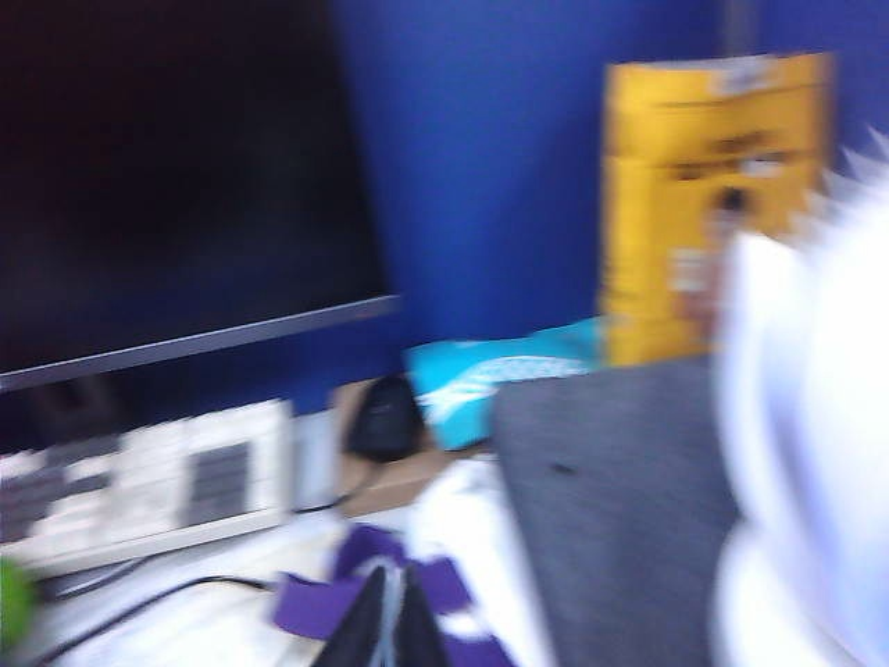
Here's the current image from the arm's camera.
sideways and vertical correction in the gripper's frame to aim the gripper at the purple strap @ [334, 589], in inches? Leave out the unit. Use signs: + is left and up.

[+2.6, -9.9]

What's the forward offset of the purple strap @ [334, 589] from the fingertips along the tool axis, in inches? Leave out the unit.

7.2

